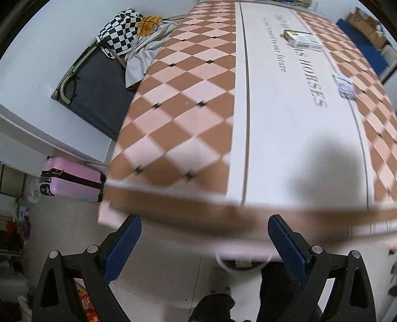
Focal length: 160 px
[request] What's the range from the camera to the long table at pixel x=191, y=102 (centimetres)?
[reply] The z-distance from the camera to the long table at pixel x=191, y=102 is 23.2 centimetres.
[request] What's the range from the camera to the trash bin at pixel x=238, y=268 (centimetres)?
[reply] The z-distance from the camera to the trash bin at pixel x=238, y=268 is 55.6 centimetres.
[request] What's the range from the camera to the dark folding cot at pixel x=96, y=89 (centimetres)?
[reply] The z-distance from the camera to the dark folding cot at pixel x=96, y=89 is 66.0 centimetres.
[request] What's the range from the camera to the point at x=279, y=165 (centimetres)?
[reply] The z-distance from the camera to the point at x=279, y=165 is 17.9 centimetres.
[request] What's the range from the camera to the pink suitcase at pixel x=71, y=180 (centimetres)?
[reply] The z-distance from the camera to the pink suitcase at pixel x=71, y=180 is 73.7 centimetres.
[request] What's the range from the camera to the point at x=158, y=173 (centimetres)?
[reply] The z-distance from the camera to the point at x=158, y=173 is 20.4 centimetres.
